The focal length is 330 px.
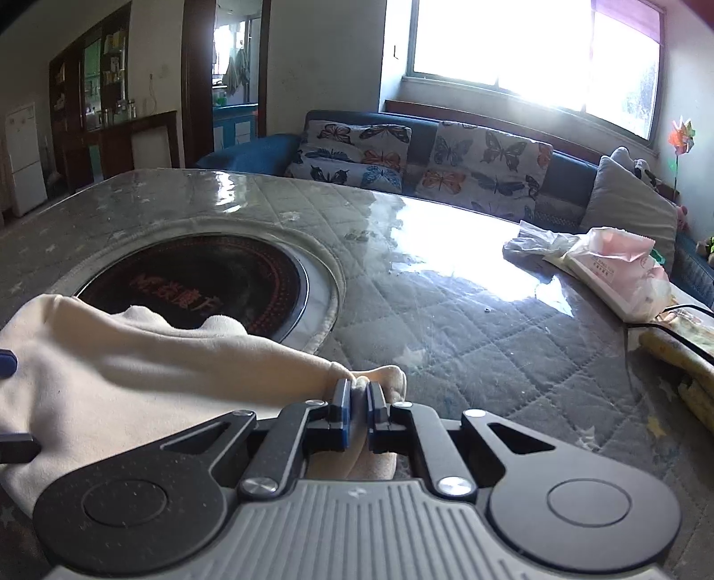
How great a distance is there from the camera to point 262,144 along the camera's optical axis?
1513 mm

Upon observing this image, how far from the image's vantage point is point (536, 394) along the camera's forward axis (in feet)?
0.609

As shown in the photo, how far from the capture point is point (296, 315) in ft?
0.794

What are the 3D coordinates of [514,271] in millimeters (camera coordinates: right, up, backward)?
(166, 39, -319)

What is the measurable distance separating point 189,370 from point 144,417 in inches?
1.52

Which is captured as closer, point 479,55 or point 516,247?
point 516,247

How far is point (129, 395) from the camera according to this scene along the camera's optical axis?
0.456ft

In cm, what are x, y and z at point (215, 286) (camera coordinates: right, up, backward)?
(-12.0, 1.9, -26.5)

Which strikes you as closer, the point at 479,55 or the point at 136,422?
the point at 136,422

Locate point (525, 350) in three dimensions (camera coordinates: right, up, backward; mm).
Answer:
(123, -31, -219)

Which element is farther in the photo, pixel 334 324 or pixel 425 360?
pixel 334 324

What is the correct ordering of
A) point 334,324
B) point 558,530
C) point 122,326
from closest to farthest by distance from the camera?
point 558,530 → point 122,326 → point 334,324

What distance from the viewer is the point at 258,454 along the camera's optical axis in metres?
0.067

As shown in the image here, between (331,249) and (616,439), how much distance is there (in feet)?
0.961

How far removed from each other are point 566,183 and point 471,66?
4.300 ft

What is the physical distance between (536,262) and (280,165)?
5.135ft

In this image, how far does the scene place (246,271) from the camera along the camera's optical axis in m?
0.287

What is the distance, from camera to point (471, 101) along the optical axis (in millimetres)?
1914

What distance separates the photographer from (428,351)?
21.4 cm

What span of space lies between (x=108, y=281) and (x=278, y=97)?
6.827ft

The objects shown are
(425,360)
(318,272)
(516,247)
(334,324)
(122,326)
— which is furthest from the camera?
(516,247)

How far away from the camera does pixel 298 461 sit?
0.070 metres

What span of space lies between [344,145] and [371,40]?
727mm
